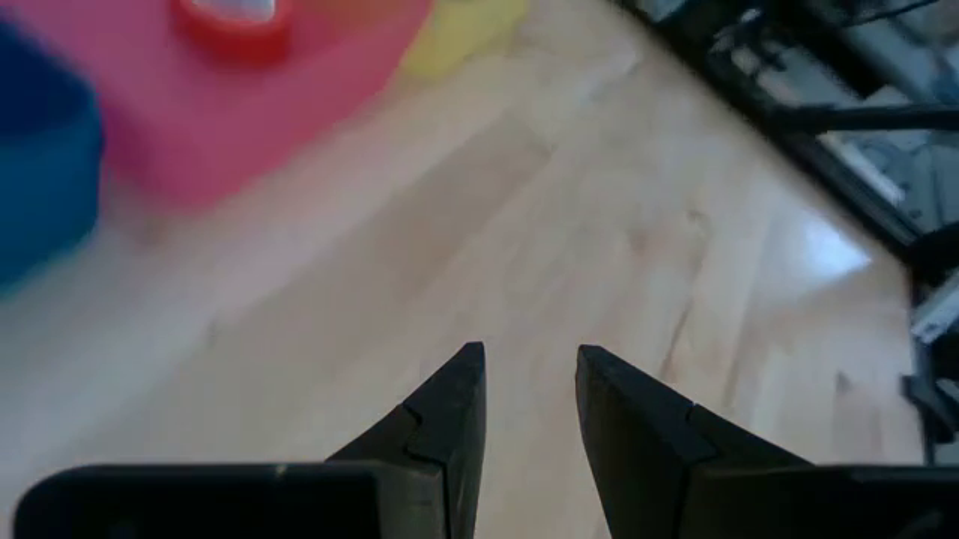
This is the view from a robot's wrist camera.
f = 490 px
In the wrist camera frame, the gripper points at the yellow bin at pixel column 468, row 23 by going up.
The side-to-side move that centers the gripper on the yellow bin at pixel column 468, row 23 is two centimetres to the left.
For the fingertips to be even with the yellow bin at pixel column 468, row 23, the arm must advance twenty-seven centimetres.
